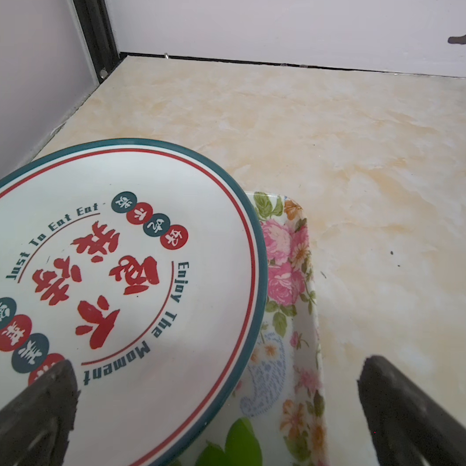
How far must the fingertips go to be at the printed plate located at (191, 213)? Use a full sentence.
Measured from the fingertips, the printed plate located at (191, 213) is 11.1 cm away.
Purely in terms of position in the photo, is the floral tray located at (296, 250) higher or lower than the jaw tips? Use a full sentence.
In the photo, the floral tray located at (296, 250) appears higher than the jaw tips.
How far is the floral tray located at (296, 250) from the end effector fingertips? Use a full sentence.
The distance separating the floral tray located at (296, 250) from the fingertips is 11.1 cm.
